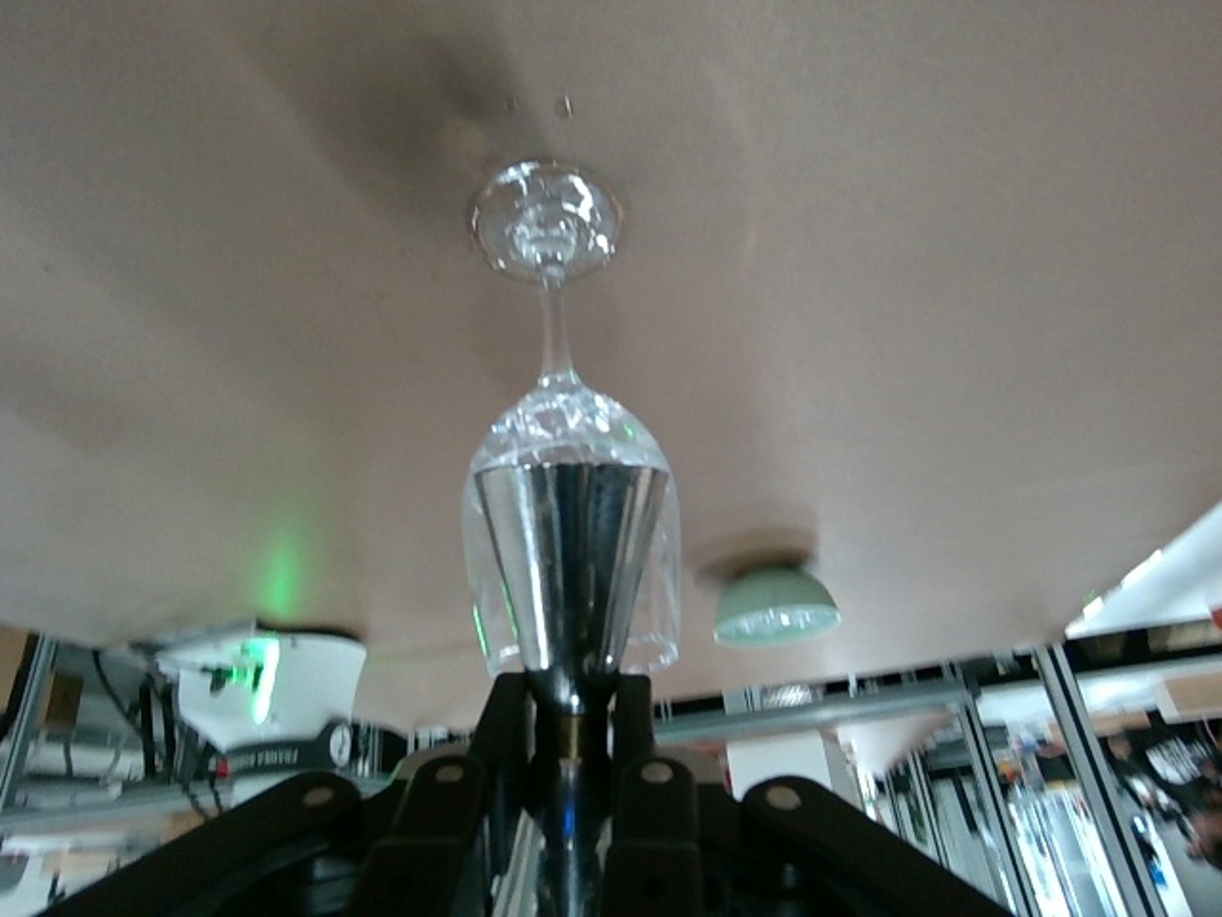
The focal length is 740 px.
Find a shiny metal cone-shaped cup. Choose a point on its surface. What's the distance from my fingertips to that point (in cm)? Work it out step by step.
Where the fingertips would meet: at (570, 746), depth ≈ 16.4 cm
Shiny metal cone-shaped cup: at (569, 526), depth ≈ 13.8 cm
Forward = object depth - fingertip depth = 13.8 - 16.4 = -2.6 cm
Right of the fingertips ≈ 0.2 cm
Down from the fingertips ≈ -5.1 cm
Total distance = √(forward² + right² + down²) = √((-2.6)² + 0.2² + (-5.1)²) = 5.7 cm
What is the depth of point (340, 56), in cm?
25.3
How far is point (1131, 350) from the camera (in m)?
0.473
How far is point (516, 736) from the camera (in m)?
0.139
